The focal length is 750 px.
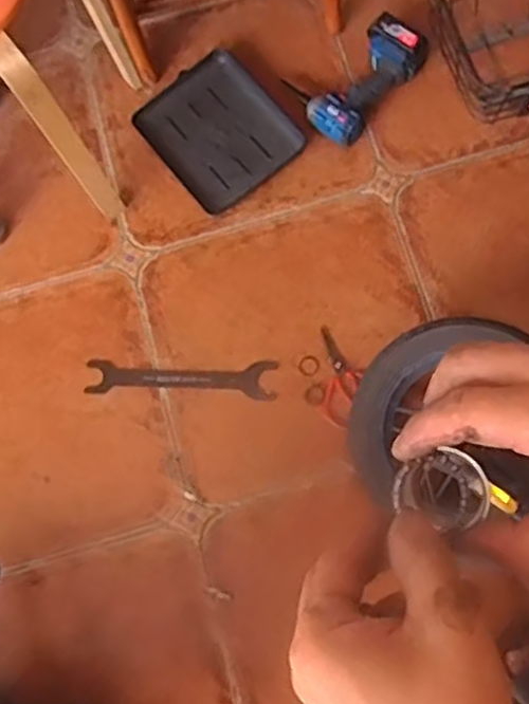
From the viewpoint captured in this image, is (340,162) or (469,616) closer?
(469,616)

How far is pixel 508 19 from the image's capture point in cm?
139.3

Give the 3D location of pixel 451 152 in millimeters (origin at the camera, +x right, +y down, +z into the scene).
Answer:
(342, -363, 1366)

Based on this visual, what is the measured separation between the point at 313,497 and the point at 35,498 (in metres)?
0.47

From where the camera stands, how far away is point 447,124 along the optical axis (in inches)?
54.69

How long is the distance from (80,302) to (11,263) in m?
0.15

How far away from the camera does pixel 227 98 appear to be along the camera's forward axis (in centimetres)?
142.0

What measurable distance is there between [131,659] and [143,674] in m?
0.03

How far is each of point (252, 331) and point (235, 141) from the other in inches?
14.21

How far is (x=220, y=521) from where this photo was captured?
123.9cm

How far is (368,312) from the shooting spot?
130.9 cm

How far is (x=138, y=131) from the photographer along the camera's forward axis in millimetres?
1418

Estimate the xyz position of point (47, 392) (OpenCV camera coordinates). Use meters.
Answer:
(-0.373, 0.072, 1.321)

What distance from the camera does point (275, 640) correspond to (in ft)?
3.92

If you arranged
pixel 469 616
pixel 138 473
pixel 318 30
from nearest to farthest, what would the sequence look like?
pixel 469 616, pixel 138 473, pixel 318 30

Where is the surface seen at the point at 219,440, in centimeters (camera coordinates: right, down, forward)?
(-7.5, 15.2, 128.1)

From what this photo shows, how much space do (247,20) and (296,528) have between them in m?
0.93

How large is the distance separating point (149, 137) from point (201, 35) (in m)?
0.22

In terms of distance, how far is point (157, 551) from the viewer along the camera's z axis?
1231 millimetres

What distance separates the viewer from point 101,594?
1227 mm

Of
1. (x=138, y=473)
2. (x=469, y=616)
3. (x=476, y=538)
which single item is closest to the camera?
(x=469, y=616)

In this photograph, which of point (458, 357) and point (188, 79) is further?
point (188, 79)

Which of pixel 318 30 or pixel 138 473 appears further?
pixel 318 30
